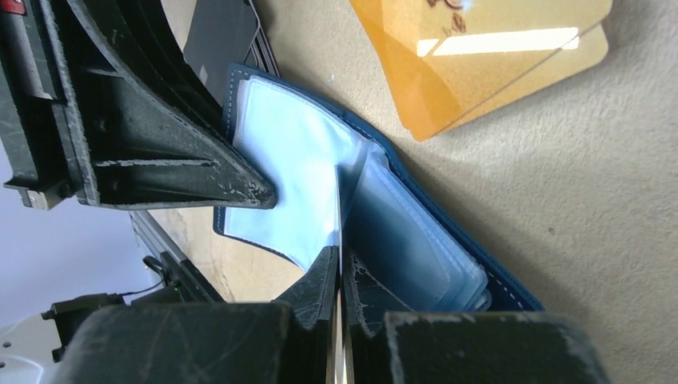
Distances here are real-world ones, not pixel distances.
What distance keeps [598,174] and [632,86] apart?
0.069 feet

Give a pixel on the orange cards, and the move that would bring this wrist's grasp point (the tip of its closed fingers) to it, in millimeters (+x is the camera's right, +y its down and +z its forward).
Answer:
(480, 56), offset (36, -62, -61)

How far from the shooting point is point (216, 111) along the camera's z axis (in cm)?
16.9

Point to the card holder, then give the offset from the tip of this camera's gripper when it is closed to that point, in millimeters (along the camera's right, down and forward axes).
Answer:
[297,171], offset (-21, -38, 14)

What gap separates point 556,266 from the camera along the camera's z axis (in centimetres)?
10.0

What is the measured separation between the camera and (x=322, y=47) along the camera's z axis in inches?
5.78

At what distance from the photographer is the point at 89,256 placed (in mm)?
618

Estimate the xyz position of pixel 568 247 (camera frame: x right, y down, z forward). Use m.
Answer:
(0.062, 0.014, 0.096)

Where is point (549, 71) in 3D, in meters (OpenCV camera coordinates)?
(0.046, -0.028, 0.078)

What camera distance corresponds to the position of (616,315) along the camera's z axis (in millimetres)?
91

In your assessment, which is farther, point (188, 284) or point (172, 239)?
point (172, 239)

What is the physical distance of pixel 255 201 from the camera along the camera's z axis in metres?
0.17

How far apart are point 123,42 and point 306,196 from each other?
9.6 cm

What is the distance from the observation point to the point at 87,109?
0.14 meters

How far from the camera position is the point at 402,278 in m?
0.13

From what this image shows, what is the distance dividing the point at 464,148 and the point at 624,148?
41 mm

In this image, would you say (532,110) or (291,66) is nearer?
(532,110)

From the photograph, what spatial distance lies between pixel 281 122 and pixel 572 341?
0.14 metres

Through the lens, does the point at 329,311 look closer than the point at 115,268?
Yes
